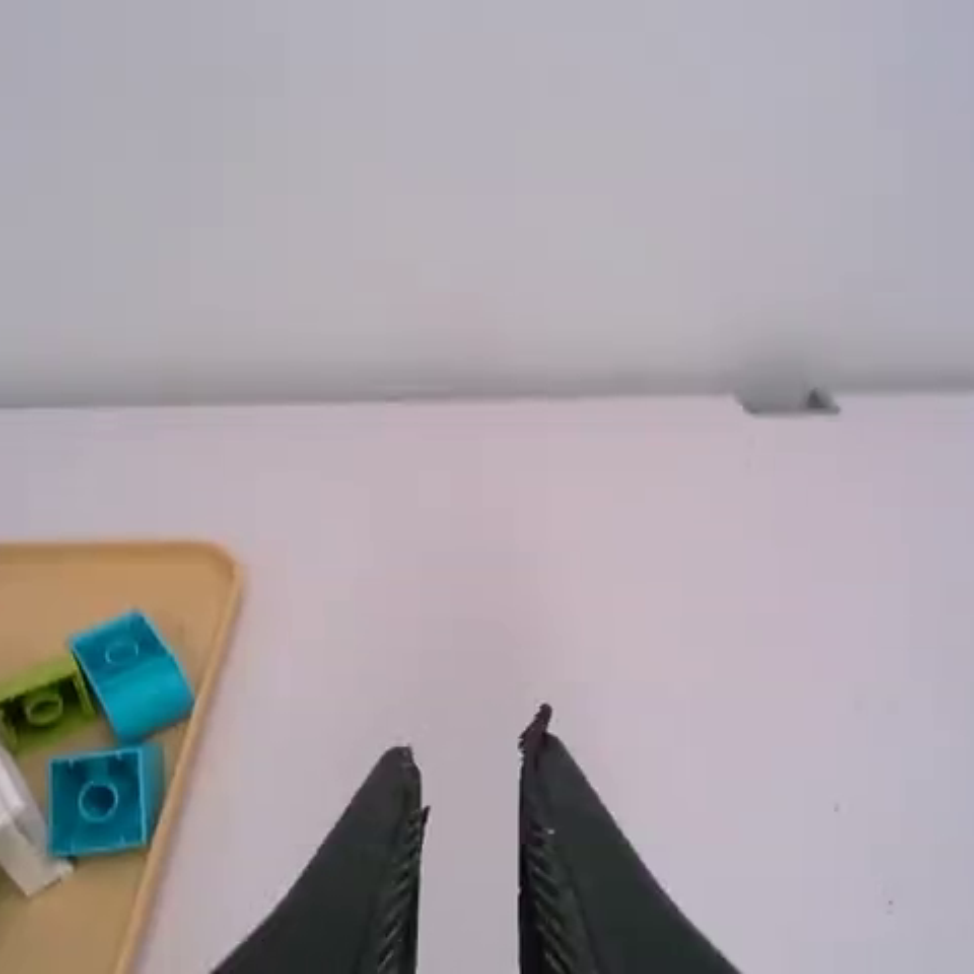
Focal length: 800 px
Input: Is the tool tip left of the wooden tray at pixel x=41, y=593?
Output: nope
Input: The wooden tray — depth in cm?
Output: ~38.8 cm
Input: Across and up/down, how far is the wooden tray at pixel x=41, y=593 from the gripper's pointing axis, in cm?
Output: 21.0 cm to the left, then 14.2 cm down
